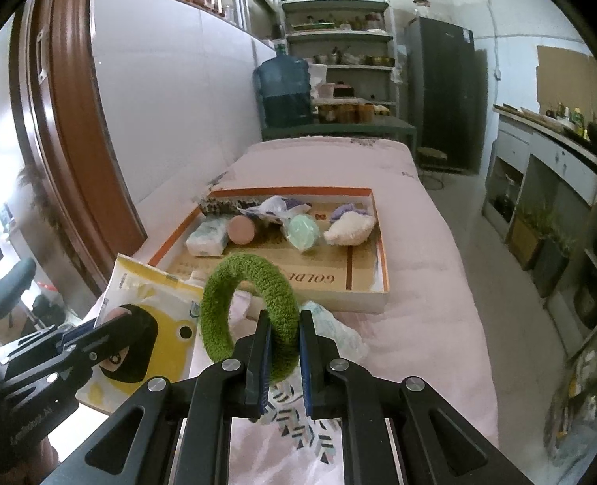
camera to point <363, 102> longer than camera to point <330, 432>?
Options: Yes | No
Yes
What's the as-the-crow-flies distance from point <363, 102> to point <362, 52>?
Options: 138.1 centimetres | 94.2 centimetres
138.1 centimetres
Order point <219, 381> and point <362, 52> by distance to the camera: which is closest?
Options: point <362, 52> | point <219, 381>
point <219, 381>
